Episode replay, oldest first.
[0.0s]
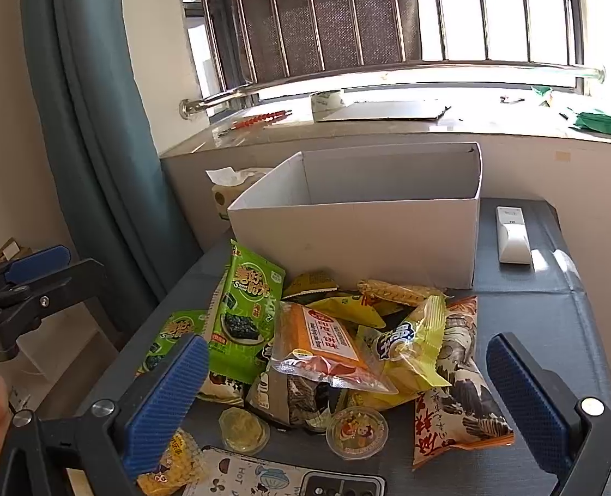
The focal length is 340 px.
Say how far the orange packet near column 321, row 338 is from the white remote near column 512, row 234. 30.3 cm
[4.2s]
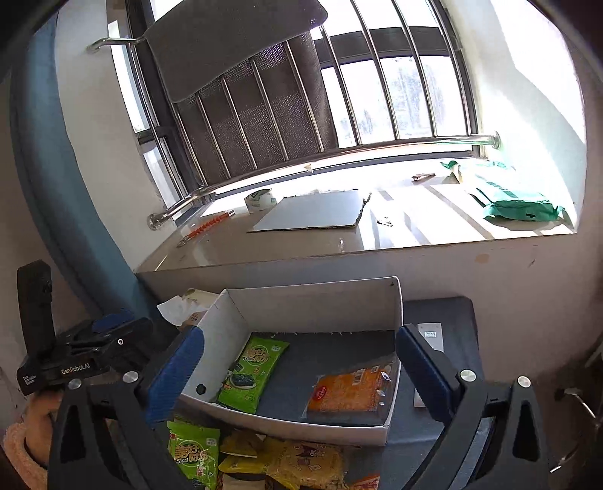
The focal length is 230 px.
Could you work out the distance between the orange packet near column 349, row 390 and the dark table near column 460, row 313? 24.1 cm
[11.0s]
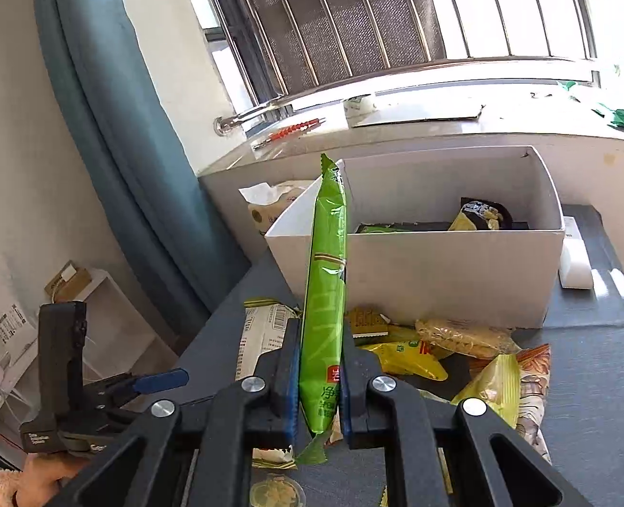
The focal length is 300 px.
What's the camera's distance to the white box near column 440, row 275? 24.0 cm
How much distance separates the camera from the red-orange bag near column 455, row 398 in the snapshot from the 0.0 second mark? 21.3 cm
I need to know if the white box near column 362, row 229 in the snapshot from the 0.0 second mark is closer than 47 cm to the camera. Yes
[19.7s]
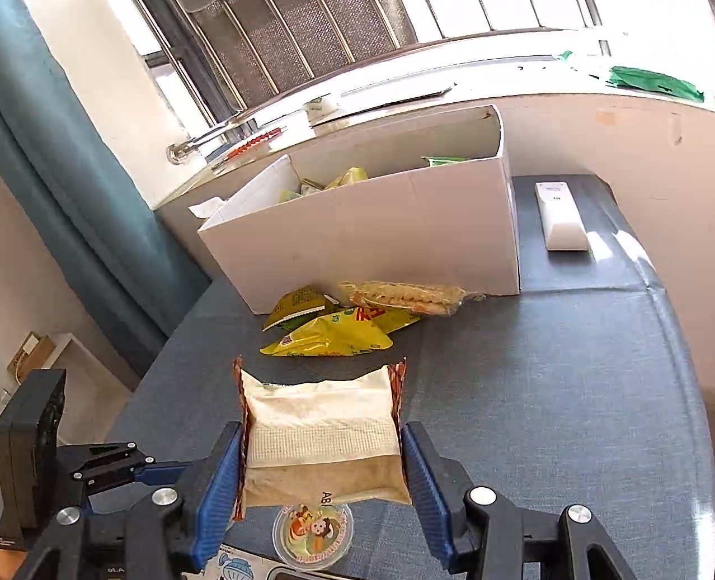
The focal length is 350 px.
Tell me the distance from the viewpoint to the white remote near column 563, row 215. 29.1 cm
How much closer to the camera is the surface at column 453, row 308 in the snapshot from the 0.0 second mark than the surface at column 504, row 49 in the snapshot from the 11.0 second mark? 24.0 cm
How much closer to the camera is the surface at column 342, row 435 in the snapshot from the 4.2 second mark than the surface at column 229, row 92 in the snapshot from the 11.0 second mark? 70.0 cm
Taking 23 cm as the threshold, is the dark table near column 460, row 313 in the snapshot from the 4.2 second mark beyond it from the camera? Yes
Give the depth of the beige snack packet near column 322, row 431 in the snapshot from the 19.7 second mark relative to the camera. 10.9 cm
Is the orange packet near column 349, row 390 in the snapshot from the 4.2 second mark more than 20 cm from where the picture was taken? Yes
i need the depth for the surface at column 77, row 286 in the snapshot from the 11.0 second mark 73.9 cm
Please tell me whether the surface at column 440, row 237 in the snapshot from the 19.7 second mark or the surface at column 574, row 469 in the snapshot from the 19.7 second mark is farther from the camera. The surface at column 440, row 237 in the snapshot from the 19.7 second mark
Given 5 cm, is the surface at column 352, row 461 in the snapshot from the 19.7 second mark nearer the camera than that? No
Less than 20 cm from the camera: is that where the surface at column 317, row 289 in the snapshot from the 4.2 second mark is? No
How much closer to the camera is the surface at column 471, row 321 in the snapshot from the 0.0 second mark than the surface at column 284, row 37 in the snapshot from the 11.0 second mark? 52.3 cm
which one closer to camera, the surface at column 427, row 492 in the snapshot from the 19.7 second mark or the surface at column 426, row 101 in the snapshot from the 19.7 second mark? The surface at column 427, row 492 in the snapshot from the 19.7 second mark
